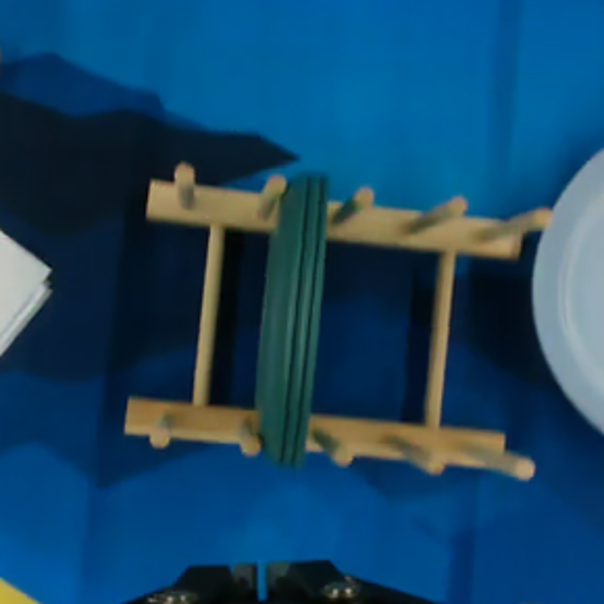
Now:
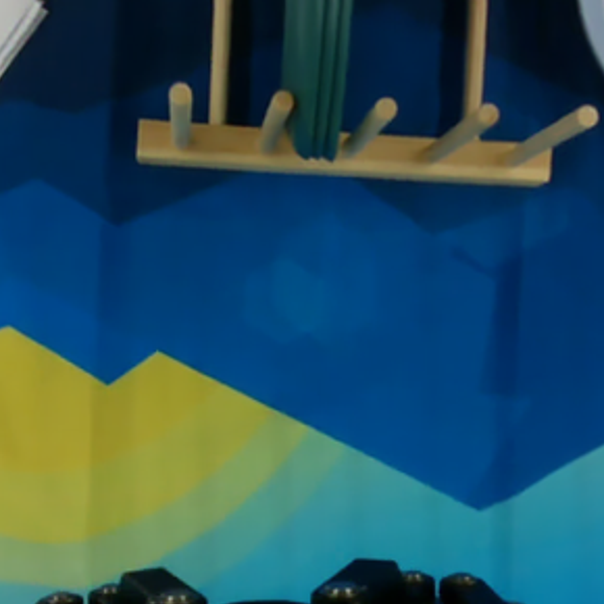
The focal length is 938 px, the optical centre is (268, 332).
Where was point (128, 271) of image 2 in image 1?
[110, 531]
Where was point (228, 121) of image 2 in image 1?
[210, 402]
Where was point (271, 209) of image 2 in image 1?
[245, 478]
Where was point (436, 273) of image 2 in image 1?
[394, 543]
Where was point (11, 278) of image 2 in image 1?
[3, 534]
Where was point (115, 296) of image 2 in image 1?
[97, 554]
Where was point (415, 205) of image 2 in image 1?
[378, 479]
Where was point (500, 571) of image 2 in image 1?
out of view
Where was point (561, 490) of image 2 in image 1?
out of view
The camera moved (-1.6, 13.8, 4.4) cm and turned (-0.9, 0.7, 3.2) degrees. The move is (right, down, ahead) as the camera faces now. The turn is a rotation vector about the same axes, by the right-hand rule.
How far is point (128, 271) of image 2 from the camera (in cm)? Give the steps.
In image 1: (110, 531)
Lens distortion: small
Without the rotation = (110, 531) rotated by (0.9, -0.7, -3.2) degrees = (110, 525)
Parallax in y = 525 − 271 = 254 px
Pixels from centre = 525 − 332 = 193 px
Depth = (focal length × move down − pixels from centre × move ahead) ÷ parallax = (938 × 13.8 − 193 × 4.4) ÷ 254 = (12944.4 − 849.2) ÷ 254 = 12095.2 ÷ 254 = 47.6 cm
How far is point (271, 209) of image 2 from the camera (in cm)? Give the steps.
In image 1: (245, 478)
Lens distortion: small
Without the rotation = (245, 478) rotated by (0.9, -0.7, -3.2) degrees = (241, 464)
Parallax in y = 464 − 209 = 255 px
Pixels from centre = 464 − 332 = 132 px
Depth = (focal length × move down − pixels from centre × move ahead) ÷ parallax = (938 × 13.8 − 132 × 4.4) ÷ 255 = (12944.4 − 580.8) ÷ 255 = 12363.6 ÷ 255 = 48.5 cm
